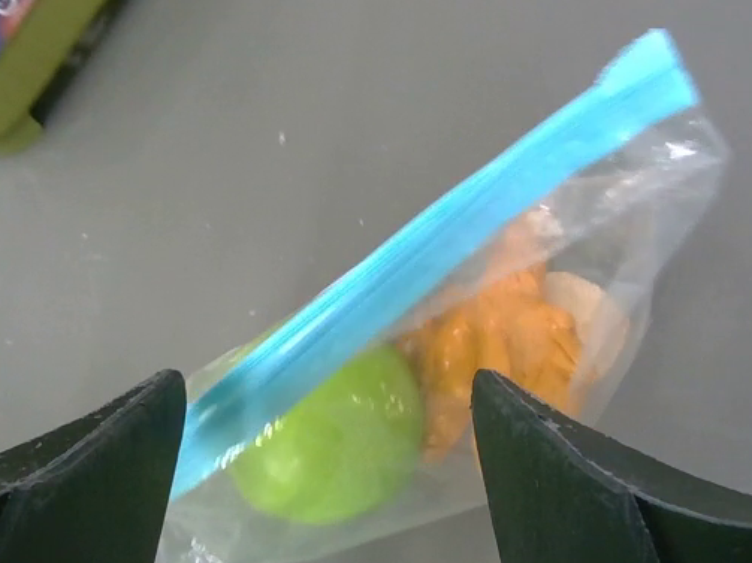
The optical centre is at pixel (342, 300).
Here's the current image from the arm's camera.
<question>hey, could you tell me where the light-blue zip strip is compared to the gripper's fingertips? i'd like x, y, z in centimetres, with the camera's axes being x right, y down, z forward.</question>
<answer>[1.7, -2.7, -0.8]</answer>
